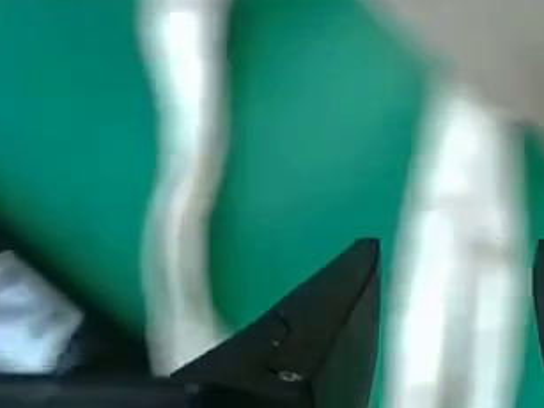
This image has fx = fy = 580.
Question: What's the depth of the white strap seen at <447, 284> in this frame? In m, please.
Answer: 0.225 m

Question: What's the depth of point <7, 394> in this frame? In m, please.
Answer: 0.040 m

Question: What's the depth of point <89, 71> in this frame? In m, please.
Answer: 0.272 m

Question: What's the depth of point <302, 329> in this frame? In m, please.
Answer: 0.071 m

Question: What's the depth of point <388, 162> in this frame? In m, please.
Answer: 0.227 m

